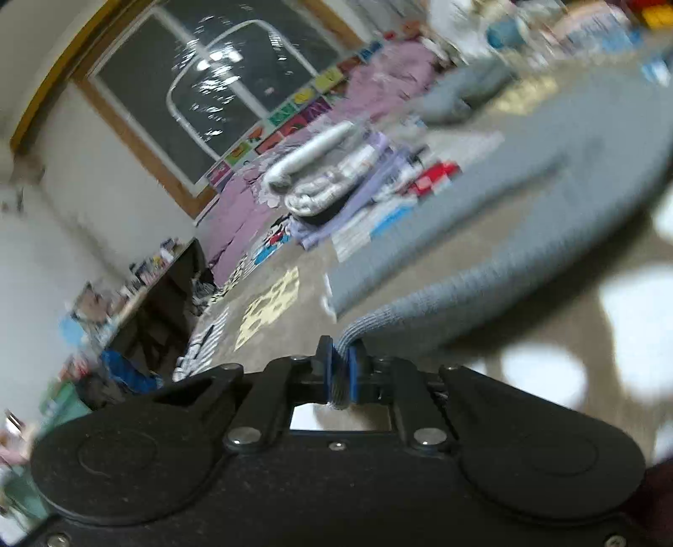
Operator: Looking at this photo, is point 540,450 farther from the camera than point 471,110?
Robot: no
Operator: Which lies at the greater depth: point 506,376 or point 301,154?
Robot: Farther: point 301,154
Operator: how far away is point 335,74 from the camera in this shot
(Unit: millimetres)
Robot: The depth is 1558 millimeters.
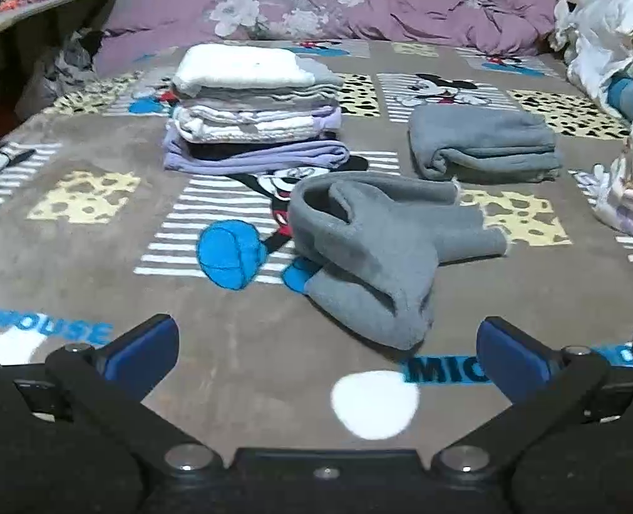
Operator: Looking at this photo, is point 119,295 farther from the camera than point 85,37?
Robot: no
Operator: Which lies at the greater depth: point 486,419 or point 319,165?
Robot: Farther: point 319,165
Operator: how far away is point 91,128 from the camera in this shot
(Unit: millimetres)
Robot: The depth is 789 millimeters.
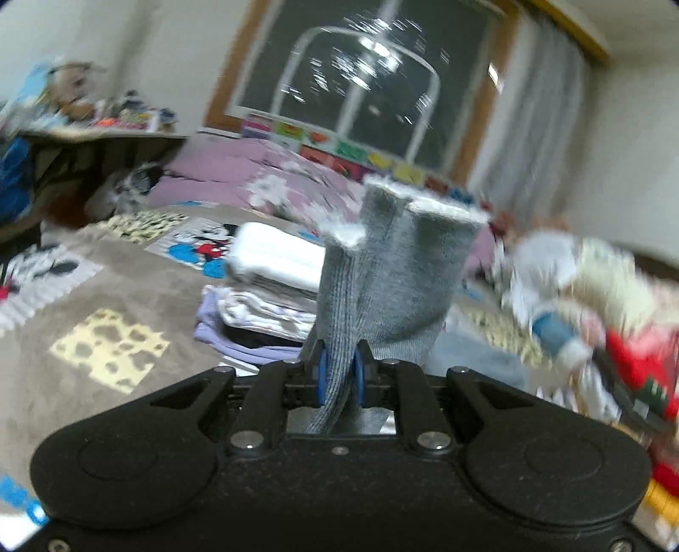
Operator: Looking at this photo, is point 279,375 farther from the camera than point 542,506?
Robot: yes
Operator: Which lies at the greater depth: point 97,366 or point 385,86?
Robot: Farther: point 385,86
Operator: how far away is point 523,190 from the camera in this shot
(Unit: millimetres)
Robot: The depth is 1616 millimeters.
